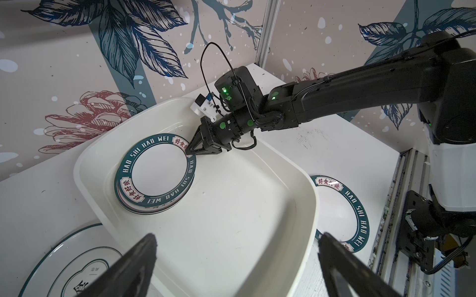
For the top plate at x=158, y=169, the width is 18.1 centimetres.
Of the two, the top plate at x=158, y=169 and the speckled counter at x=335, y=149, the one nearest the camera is the top plate.
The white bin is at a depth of 37.9 centimetres.
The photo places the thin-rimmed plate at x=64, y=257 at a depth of 31.1 centimetres.
